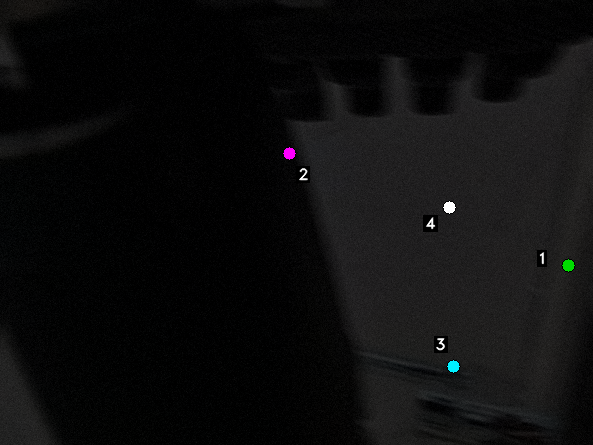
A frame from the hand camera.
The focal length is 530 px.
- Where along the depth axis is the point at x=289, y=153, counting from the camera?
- Roughly 0.063 m.
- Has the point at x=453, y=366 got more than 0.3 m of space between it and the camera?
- Yep.
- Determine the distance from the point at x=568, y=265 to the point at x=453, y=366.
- Roughly 0.166 m.
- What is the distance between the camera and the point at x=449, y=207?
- Roughly 0.489 m.
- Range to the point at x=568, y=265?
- Roughly 0.411 m.
